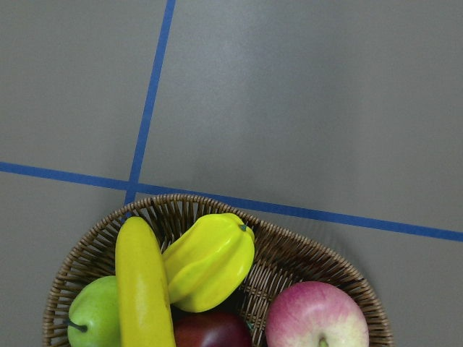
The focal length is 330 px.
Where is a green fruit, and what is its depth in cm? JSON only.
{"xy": [94, 310], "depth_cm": 26.2}
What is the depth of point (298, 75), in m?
0.381
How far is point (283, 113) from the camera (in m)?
0.373
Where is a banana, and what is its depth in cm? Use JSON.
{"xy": [145, 317], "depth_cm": 24.0}
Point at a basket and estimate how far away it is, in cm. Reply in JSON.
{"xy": [290, 258], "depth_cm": 32.5}
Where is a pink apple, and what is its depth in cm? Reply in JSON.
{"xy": [312, 314], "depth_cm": 25.9}
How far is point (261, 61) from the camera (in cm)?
38.3
